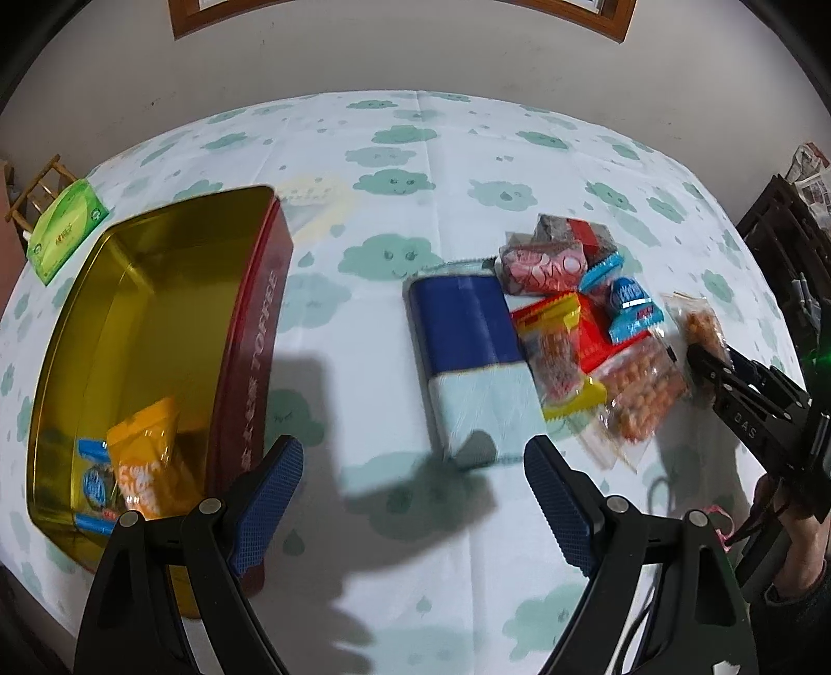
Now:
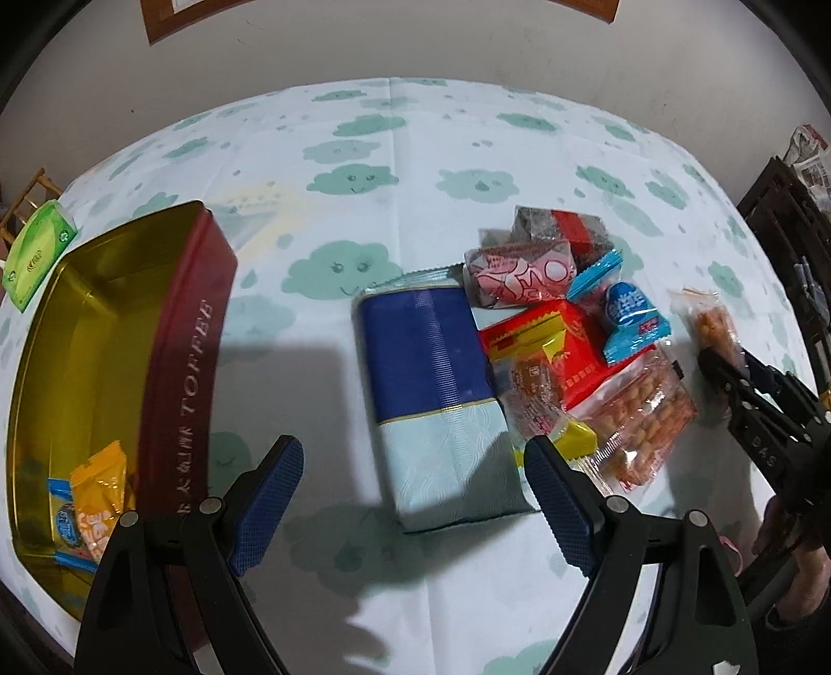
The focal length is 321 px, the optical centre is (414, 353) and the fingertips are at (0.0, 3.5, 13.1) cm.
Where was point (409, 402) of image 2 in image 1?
[457, 360]
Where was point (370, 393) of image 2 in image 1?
[424, 353]
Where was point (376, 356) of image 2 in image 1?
[429, 324]
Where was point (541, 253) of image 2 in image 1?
[560, 250]
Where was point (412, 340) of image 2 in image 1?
[457, 313]
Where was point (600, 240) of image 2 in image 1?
[606, 244]
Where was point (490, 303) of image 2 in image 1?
[516, 291]
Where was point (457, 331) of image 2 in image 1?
[493, 309]
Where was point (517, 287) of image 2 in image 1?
[540, 276]
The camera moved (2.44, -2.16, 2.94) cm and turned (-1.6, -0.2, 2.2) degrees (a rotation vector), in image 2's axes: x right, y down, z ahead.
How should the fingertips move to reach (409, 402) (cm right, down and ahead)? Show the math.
In image 1: (457, 360)
Lens distortion: small
Without the rotation = (457, 360) rotated by (1.6, 0.2, -2.2) degrees = (458, 349)
Shift in y = 349 − 402 = -53 px
Pixels from centre = 349 − 353 = -4 px
Depth = (focal length × move down − pixels from centre × move ahead) ÷ shift = (321 × (-2.16) − (-4) × 2.94) ÷ (-53) = (-693.36 − (-11.76)) ÷ (-53) = -681.6 ÷ (-53) = 12.9 cm
Right of the camera = (x − centre x) × depth ÷ focal length = (409 − 414) × 12.9 ÷ 321 = -0.2 cm
Down from the camera = (y − centre y) × depth ÷ focal length = (402 − 353) × 12.9 ÷ 321 = 2.0 cm
From the fingertips = (right, down, depth) − fingertips = (-0.2, 2.0, 12.9) − (0.0, 3.5, 13.1) = (-0.2, -1.5, -0.2) cm
Between the fingers? maybe
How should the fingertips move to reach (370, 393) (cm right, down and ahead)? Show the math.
In image 1: (424, 353)
Lens distortion: small
Without the rotation = (424, 353) rotated by (1.6, 0.2, -2.2) degrees = (425, 344)
Shift in x = 425 − 370 = 55 px
Pixels from centre = 425 − 414 = 11 px
Depth = (focal length × move right − pixels from centre × move ahead) ÷ shift = (321 × 2.44 − 11 × 2.94) ÷ 55 = (783.24 − 32.34) ÷ 55 = 750.9 ÷ 55 = 13.7 cm
Right of the camera = (x − centre x) × depth ÷ focal length = (370 − 414) × 13.7 ÷ 321 = -1.9 cm
Down from the camera = (y − centre y) × depth ÷ focal length = (393 − 353) × 13.7 ÷ 321 = 1.7 cm
From the fingertips = (right, down, depth) − fingertips = (-1.9, 1.7, 13.7) − (0.0, 3.5, 13.1) = (-1.9, -1.8, 0.6) cm
Between the fingers? maybe
